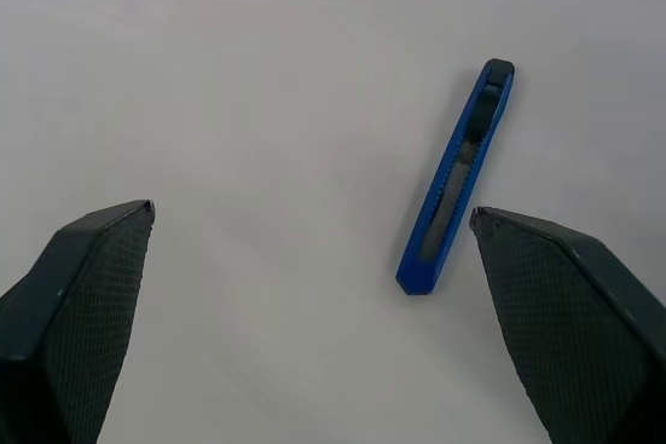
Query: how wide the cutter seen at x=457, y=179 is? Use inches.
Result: ~0.6 in
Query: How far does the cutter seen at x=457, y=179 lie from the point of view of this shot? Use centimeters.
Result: ~20.1 cm
